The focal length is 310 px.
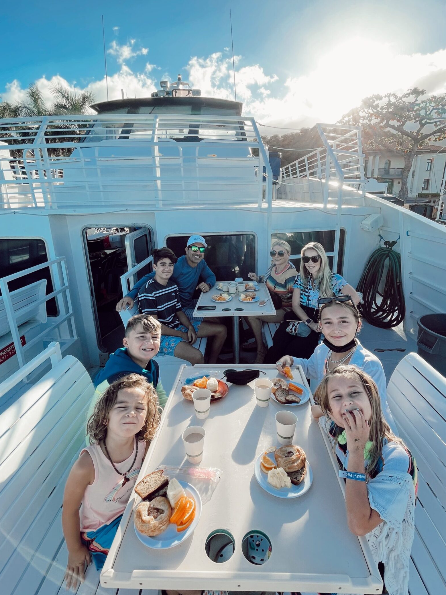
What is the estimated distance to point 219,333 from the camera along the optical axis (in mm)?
4180

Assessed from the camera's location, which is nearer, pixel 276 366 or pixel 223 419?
pixel 223 419

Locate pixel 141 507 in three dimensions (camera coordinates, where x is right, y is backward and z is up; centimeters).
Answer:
(-35, -140, -90)

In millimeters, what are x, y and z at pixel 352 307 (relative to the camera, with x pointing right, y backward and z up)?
(885, -2067, -64)

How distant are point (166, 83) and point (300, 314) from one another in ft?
22.2

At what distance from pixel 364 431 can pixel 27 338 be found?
5000 mm

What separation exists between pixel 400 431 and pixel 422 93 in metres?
29.4

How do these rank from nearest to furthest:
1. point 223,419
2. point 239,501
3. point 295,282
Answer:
point 239,501 < point 223,419 < point 295,282

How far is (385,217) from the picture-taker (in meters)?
5.42

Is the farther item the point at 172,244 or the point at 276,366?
the point at 172,244

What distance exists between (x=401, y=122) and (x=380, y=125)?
1.60 meters

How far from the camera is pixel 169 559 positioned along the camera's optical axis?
4.14 ft

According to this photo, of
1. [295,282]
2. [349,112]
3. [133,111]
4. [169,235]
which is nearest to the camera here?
[295,282]

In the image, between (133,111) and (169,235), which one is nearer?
(169,235)

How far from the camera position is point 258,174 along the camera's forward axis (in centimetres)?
500

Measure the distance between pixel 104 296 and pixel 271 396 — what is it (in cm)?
574

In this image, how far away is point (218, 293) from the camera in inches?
167

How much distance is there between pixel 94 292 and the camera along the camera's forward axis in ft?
16.8

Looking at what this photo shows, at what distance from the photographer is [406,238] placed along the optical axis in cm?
484

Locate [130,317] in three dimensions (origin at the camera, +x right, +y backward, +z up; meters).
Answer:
(-1.09, -3.71, -0.22)

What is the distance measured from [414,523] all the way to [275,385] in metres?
1.10

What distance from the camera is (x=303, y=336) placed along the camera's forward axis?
3.60m

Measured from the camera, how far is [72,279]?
5.04 meters
